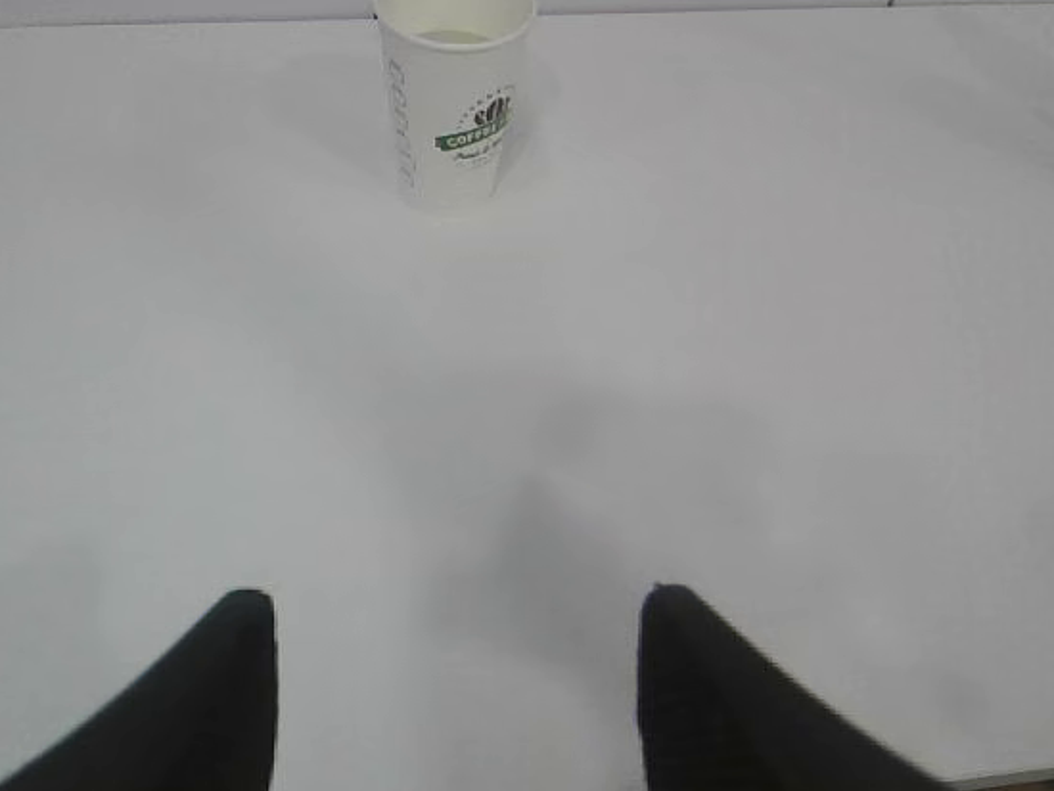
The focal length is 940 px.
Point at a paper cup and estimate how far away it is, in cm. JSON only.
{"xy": [455, 92], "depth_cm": 47.9}
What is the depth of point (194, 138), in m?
0.589
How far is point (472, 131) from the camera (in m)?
0.503
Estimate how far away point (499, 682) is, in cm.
36.5
